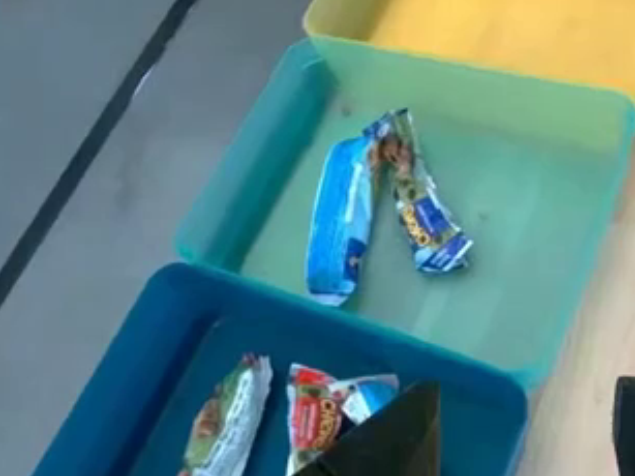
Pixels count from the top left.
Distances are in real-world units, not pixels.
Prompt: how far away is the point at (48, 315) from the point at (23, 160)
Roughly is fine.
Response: 55 centimeters

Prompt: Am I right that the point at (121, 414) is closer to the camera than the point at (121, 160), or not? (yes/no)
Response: Yes

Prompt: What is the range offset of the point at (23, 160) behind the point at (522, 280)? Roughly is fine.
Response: 167 centimeters

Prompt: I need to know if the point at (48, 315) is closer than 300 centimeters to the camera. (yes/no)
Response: Yes

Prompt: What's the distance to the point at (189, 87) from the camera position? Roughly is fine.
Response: 199 centimeters

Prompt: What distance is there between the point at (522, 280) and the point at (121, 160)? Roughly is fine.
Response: 168 centimeters

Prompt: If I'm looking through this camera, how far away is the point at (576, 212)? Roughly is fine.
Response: 43 centimeters

